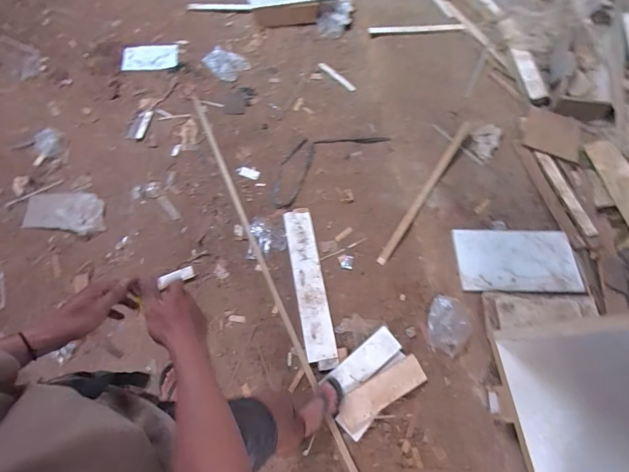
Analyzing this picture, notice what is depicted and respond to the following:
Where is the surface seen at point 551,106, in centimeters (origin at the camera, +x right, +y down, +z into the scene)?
(133.2, -73.0, 183.9)

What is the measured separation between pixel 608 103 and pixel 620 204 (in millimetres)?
585

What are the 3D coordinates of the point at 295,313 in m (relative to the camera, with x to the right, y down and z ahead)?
(-0.081, 0.330, 1.392)

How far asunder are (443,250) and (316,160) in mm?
771

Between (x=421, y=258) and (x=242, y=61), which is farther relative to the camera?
(x=242, y=61)

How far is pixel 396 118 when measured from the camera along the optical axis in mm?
1818

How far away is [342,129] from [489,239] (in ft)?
3.076

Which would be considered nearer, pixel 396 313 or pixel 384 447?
pixel 384 447

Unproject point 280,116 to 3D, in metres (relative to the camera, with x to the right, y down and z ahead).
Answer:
(-0.191, -0.665, 1.820)

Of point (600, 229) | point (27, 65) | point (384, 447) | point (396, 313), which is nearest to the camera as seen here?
point (384, 447)

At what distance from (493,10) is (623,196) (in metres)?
1.406

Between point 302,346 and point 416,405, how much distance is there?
0.506 metres

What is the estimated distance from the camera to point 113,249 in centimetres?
145.4

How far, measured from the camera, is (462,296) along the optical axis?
142.3 cm

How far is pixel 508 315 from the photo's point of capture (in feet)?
4.431

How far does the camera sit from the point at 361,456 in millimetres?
1206

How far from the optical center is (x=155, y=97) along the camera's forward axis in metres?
1.772

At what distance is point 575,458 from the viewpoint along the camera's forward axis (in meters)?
1.114

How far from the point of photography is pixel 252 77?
6.350ft

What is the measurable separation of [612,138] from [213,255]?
2.134m

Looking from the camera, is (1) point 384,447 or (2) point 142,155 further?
(2) point 142,155

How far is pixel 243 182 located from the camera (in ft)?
5.413

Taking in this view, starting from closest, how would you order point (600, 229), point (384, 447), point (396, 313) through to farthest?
point (384, 447) → point (396, 313) → point (600, 229)
